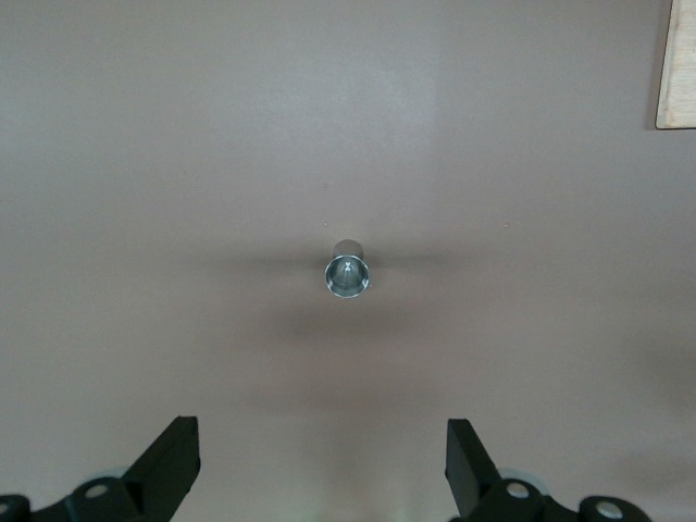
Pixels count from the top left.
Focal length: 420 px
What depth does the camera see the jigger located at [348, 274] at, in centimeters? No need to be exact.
approx. 47 cm
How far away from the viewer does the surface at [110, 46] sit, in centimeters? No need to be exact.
approx. 50 cm
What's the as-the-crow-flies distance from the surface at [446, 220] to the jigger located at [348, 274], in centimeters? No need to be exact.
approx. 17 cm
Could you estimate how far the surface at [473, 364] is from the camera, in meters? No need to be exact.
approx. 0.61 m
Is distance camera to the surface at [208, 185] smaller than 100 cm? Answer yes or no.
yes
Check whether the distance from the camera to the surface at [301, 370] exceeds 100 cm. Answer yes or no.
no
